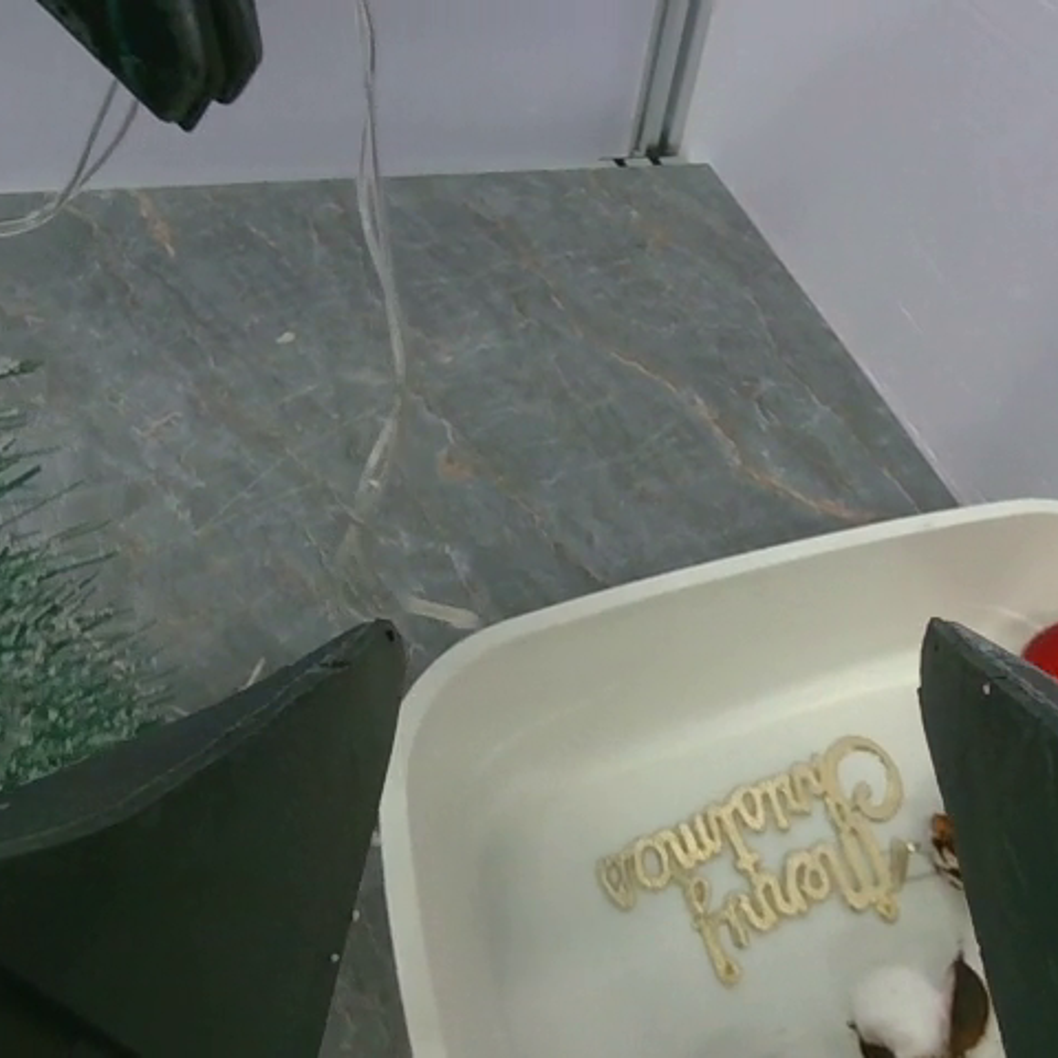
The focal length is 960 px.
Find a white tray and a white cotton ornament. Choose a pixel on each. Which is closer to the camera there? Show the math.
White tray: at (662, 688), depth: about 39.4 cm
White cotton ornament: at (902, 1012), depth: about 32.3 cm
Depths: 32.3 < 39.4
Answer: white cotton ornament
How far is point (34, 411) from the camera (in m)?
0.446
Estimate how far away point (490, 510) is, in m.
0.464
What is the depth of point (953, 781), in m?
0.133
